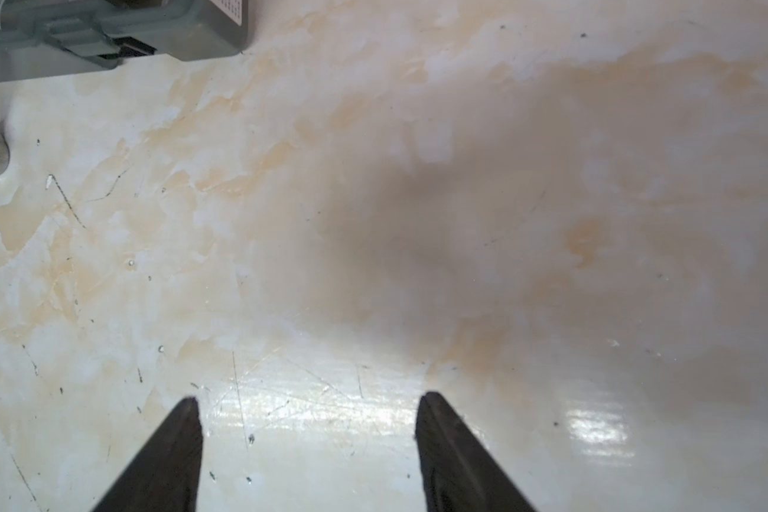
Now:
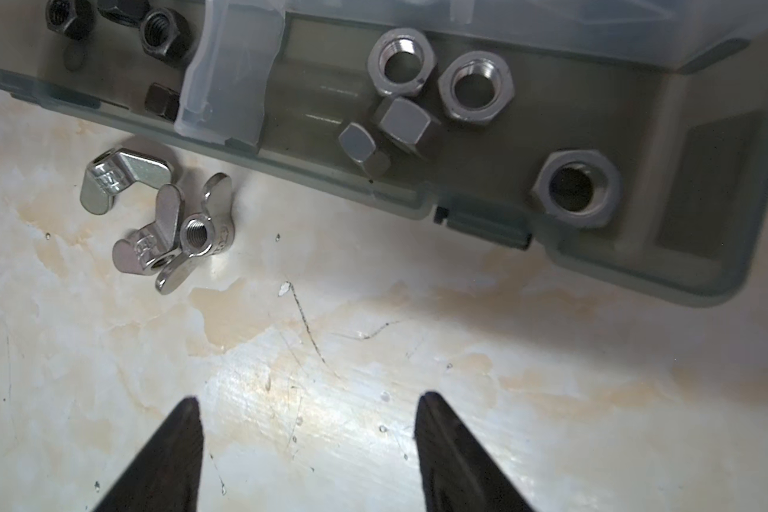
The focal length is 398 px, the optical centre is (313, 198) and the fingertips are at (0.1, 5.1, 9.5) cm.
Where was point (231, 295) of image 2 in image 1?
[15, 203]
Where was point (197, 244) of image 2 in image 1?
out of view
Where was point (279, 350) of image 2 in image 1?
[54, 233]
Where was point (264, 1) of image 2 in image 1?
out of view
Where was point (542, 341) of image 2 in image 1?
[215, 140]
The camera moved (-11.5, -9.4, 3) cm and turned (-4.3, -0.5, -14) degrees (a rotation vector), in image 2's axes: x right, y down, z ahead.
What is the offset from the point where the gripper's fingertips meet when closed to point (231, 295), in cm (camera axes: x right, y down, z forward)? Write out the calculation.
Same point in image 1: (15, 203)
Lens distortion: small
With the camera's turn undone = (15, 203) rotated by (4.3, 0.5, 14) degrees = (29, 101)
Shift in x = 29 - 231 = -202 px
Pixels from centre = 29 - 313 = -284 px
Depth = (focal length * move right - pixels from centre * move ahead) / shift = (398 * (-11.5) - (-284) * 3) / (-202) = (-4577 - (-852)) / (-202) = -3725 / (-202) = 18.4 cm
Right of the camera ~ -3.8 cm
Down from the camera ~ 4.2 cm
From the fingertips = (right, down, depth) - fingertips = (-3.8, 4.2, 18.4) - (0.1, 5.1, 9.5) = (-3.9, -0.9, 8.9) cm
Would the fingertips close on that exact spot? no
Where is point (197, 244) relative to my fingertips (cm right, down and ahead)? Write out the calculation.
Same point in image 1: out of view, so can't triangulate
Depth by eye ~ 17.4 cm
Right of the camera = (x - centre x) * depth / focal length = (197 - 313) * 17.4 / 398 = -5.1 cm
Down from the camera = (y - centre y) * depth / focal length = (244 - 198) * 17.4 / 398 = 2.0 cm
From the fingertips = (right, down, depth) - fingertips = (-5.1, 2.0, 17.4) - (0.1, 5.1, 9.5) = (-5.2, -3.1, 7.9) cm
Would the fingertips close on that exact spot? no
